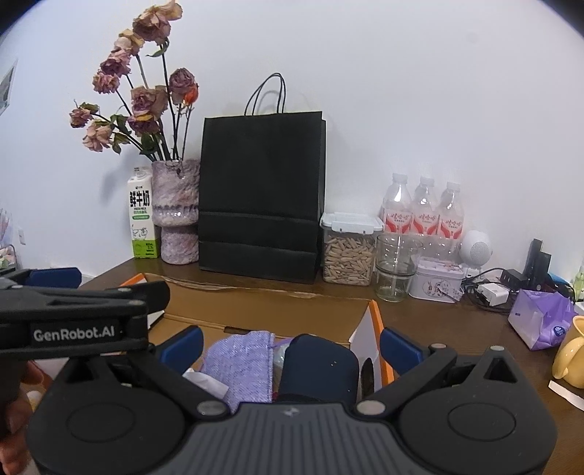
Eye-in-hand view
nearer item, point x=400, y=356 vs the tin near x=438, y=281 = point x=400, y=356
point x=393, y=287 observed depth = 471 mm
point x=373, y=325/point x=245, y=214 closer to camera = point x=373, y=325
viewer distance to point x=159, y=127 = 443 mm
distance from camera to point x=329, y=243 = 506 mm
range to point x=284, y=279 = 539 mm
